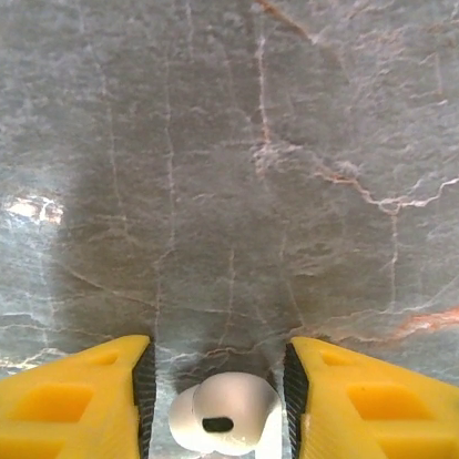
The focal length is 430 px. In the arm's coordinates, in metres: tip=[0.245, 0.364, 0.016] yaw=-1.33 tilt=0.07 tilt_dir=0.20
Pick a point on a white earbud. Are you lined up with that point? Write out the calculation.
White earbud: pixel (222, 412)
Going straight down, the gripper lands at: (222, 356)
Gap right in the image ≈ 0.001 m
Gap up in the image ≈ -0.005 m
Image right, in the arm's axes = (cos(yaw), sin(yaw)) = (cos(-1.33), sin(-1.33)) = (0.238, -0.971)
Image up, in the arm's axes = (-sin(yaw), cos(yaw)) = (0.971, 0.238)
Move = gap right * image right + gap up * image up = 0.001 * (0.238, -0.971) + (-0.005) * (0.971, 0.238) = (-0.005, -0.002) m
Target = tip + move = (0.245, 0.364) + (-0.005, -0.002) = (0.240, 0.362) m
Length of the move = sqrt((-0.005)^2 + (-0.002)^2) = 0.005 m
Lined up (within 0.02 m)? 0.005 < 0.02, so yes
